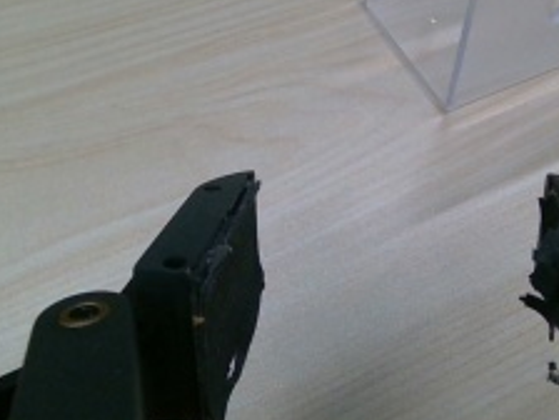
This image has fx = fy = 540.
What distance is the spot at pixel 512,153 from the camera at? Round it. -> Looks like 7 inches.
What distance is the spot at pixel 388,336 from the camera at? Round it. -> Looks like 6 inches.
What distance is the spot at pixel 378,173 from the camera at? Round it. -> Looks like 7 inches.
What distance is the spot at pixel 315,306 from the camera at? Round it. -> Looks like 6 inches.
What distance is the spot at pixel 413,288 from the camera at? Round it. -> Looks like 6 inches.
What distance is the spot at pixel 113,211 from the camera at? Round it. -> Looks like 7 inches.
